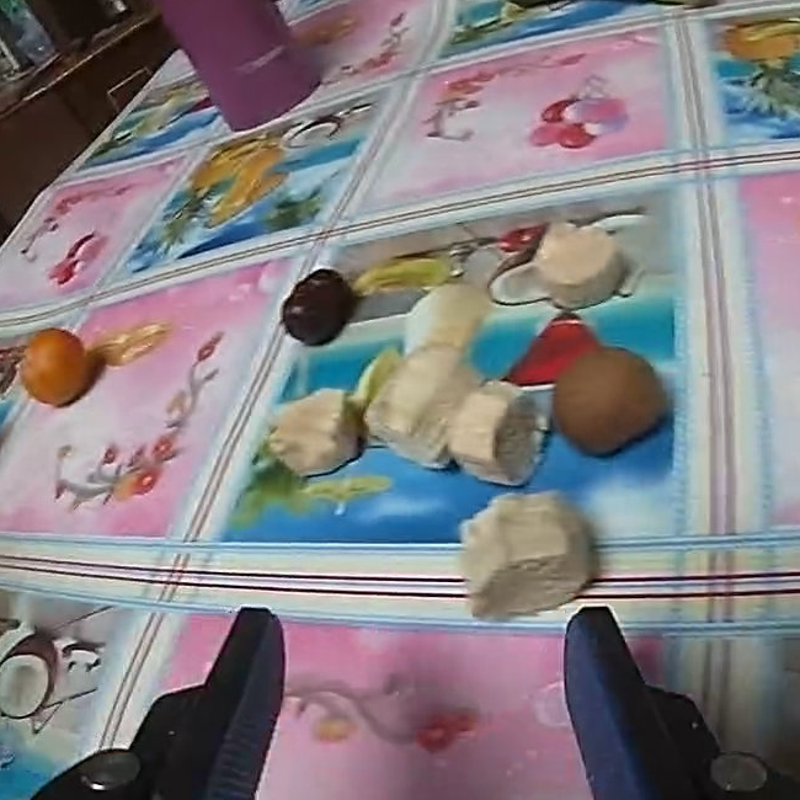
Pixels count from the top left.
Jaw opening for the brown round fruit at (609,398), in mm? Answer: To grasp the brown round fruit at (609,398), the gripper must open about 26 mm.
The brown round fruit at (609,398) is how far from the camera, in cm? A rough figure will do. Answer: Relative to the camera, the brown round fruit at (609,398) sits at a depth of 16 cm.
